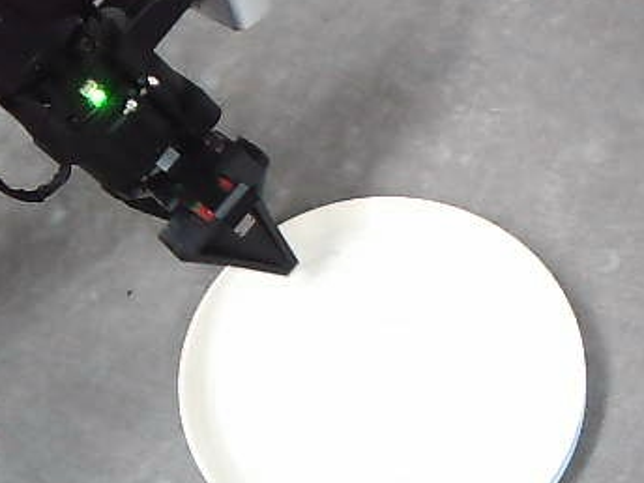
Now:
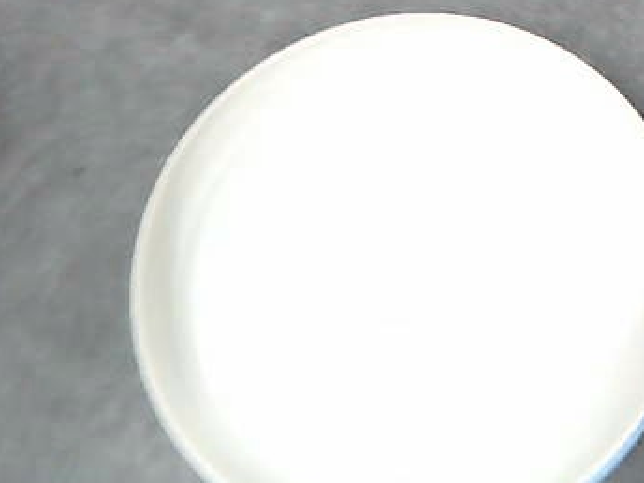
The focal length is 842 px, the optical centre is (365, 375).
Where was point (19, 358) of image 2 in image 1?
[69, 427]
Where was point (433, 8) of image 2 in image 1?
[407, 195]
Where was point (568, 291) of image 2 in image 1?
[500, 394]
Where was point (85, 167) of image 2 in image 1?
[135, 288]
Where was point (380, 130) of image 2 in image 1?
[367, 274]
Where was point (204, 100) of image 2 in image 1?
hidden
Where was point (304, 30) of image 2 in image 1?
[311, 203]
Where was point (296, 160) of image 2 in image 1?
[303, 291]
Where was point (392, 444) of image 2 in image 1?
out of view
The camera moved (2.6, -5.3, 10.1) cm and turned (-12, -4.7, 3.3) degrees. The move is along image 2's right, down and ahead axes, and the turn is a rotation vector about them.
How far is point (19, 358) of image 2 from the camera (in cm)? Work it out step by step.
In image 1: (69, 427)
Lens distortion: small
Corrected for the turn = (69, 427) rotated by (12, 4.7, -3.3) degrees = (141, 265)
Disparity in x = 141 - 19 = 122 px
Pixels from centre = 141 - 365 = -224 px
Depth = (focal length * move right - pixels from centre * move ahead) / disparity = (842 * 2.6 - (-224) * 10.1) / 122 = (2189.2 - (-2262.4)) / 122 = 4451.6 / 122 = 36.5 cm
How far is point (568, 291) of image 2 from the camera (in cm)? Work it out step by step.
In image 1: (500, 394)
Lens distortion: small
Corrected for the turn = (500, 394) rotated by (12, 4.7, -3.3) degrees = (571, 204)
Disparity in y = 204 - 291 = -87 px
Pixels from centre = 204 - 375 = -171 px
Depth = (focal length * move down - pixels from centre * move ahead) / disparity = (842 * (-5.3) - (-171) * 10.1) / (-87) = (-4462.6 - (-1727.1)) / (-87) = -2735.5 / (-87) = 31.4 cm
